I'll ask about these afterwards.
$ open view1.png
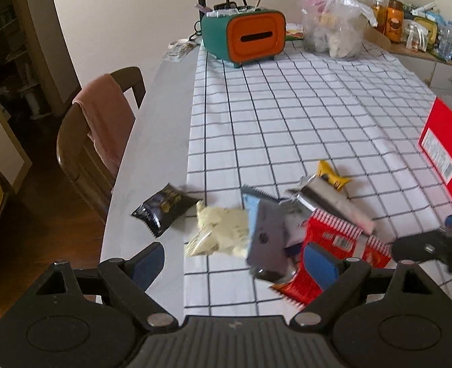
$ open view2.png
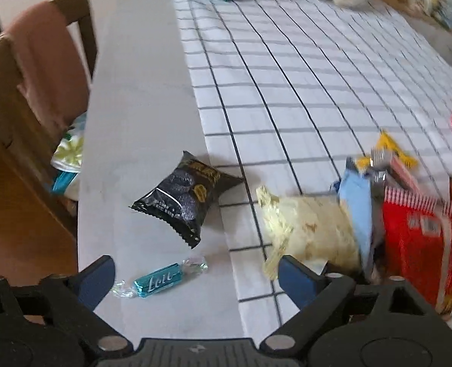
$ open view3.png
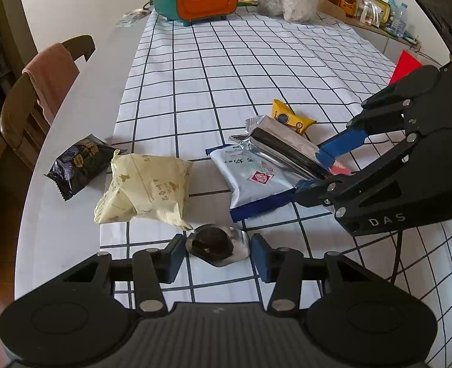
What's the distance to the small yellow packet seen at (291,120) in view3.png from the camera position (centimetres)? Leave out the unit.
21.2

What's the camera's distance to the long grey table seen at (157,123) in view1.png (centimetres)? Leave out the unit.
47.2

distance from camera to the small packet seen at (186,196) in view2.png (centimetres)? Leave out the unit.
19.7

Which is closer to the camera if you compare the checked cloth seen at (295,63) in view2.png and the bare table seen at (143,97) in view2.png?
bare table

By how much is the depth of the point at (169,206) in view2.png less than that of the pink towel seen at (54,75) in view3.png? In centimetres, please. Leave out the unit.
20.9

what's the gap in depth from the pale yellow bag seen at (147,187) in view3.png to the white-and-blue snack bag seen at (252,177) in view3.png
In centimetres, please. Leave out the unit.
3.9

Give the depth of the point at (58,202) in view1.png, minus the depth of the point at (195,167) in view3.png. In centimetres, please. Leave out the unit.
123.1

